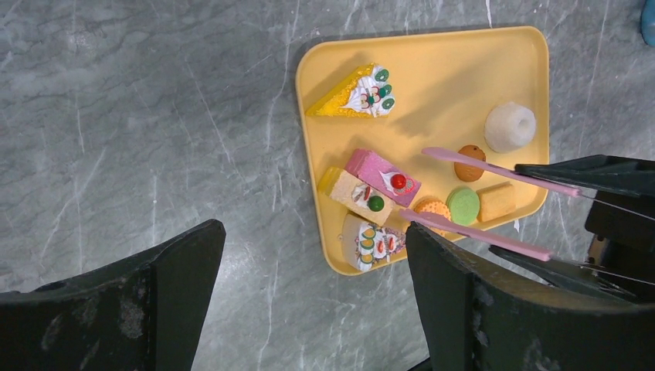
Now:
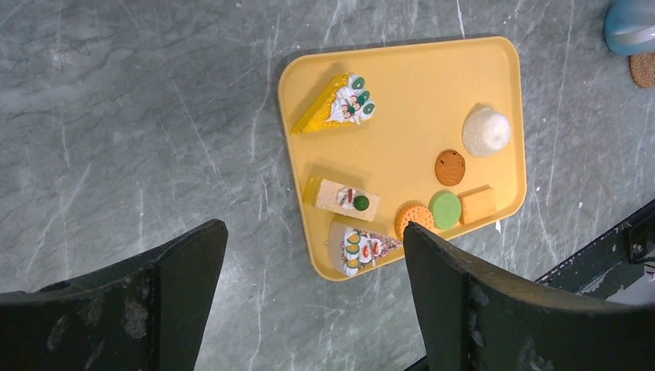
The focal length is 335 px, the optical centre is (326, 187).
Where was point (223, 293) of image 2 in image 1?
[235, 283]
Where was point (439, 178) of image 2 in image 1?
[458, 174]
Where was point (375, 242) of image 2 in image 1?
[390, 237]
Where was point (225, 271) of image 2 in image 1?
[237, 262]
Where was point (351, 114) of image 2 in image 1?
[370, 104]
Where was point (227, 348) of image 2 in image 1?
[237, 338]
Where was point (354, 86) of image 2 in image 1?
[378, 77]
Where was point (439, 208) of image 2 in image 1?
[456, 204]
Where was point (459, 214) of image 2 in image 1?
[478, 211]
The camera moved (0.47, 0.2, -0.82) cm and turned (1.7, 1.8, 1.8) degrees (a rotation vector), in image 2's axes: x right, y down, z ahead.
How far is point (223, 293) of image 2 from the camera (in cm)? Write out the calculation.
In image 1: (235, 283)
Lens distortion: small
With the camera's turn undone = (235, 283) rotated by (-1.7, -1.8, -1.8) degrees = (226, 298)
Disparity in y = 298 - 293 = 5 px, too small to triangulate
Depth by eye ≈ 30.9 cm
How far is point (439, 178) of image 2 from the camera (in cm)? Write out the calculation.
In image 1: (458, 174)
Lens distortion: small
With the camera's turn undone = (458, 174) rotated by (-1.7, -1.8, -1.8) degrees = (446, 180)
Disparity in x = 446 - 439 = 7 px, too small to triangulate
Depth by eye ≈ 38.7 cm
